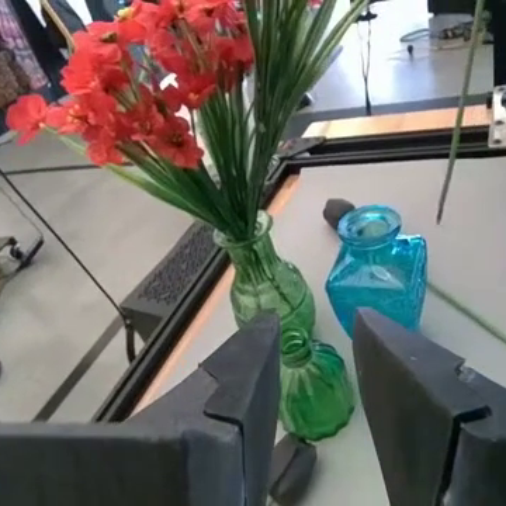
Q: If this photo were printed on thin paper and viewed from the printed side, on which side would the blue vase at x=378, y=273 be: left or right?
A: Right
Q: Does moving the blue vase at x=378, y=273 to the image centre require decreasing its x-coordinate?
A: Yes
